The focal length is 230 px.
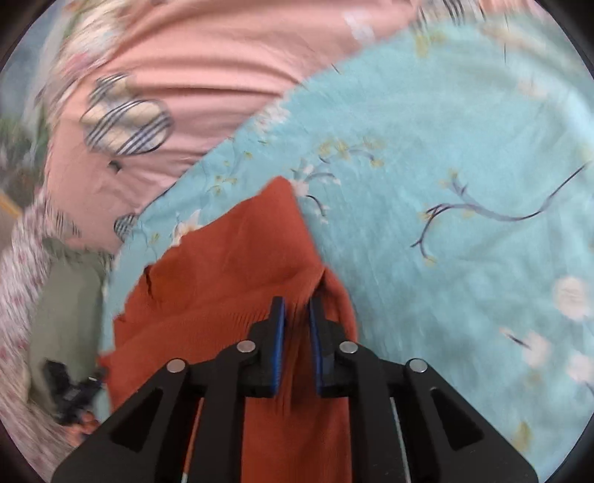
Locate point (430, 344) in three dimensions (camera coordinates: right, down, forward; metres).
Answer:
(0.074, 0.053, 0.100)

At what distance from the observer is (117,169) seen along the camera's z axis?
341 millimetres

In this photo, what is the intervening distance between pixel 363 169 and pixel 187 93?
28.4 cm

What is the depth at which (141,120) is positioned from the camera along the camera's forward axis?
0.889 ft

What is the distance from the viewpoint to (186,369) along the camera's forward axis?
0.066 metres

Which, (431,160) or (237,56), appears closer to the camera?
(431,160)

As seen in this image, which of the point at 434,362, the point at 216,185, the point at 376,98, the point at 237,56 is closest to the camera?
the point at 434,362

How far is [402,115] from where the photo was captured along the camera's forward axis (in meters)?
0.161

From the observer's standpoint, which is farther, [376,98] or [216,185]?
[216,185]

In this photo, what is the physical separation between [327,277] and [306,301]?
0.020 meters

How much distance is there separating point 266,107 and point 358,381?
33.2cm

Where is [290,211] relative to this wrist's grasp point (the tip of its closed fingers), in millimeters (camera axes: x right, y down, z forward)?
(-4, -65, 55)

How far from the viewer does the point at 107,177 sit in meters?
0.352

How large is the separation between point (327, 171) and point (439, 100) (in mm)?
126

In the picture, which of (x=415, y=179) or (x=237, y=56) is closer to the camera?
(x=415, y=179)

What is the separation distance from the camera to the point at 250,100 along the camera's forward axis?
0.282 meters

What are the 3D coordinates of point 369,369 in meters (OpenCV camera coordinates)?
(0.026, 0.041, 0.067)

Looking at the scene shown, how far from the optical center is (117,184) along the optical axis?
37.3 centimetres

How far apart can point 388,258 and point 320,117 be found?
18.7cm

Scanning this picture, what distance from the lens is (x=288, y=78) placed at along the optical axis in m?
0.257

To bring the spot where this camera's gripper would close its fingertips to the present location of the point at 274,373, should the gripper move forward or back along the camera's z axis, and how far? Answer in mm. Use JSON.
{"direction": "back", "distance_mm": 58}

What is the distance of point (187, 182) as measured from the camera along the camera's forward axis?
0.368 metres

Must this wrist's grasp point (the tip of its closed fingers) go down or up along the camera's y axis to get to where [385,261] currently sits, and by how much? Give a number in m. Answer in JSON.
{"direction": "up", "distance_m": 0.027}

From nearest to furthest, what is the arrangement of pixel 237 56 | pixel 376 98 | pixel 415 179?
pixel 415 179, pixel 376 98, pixel 237 56

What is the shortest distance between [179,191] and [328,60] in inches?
13.11

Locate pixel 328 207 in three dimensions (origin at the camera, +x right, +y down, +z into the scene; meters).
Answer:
(0.027, -0.031, 0.177)

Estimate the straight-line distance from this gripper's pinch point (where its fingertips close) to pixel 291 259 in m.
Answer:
0.052
